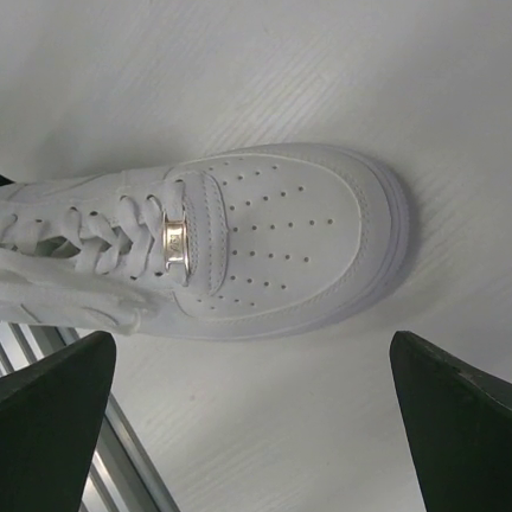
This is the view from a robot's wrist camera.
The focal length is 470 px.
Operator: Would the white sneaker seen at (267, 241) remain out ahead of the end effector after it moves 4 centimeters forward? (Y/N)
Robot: Y.
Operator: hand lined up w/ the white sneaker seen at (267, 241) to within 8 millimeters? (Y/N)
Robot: N.
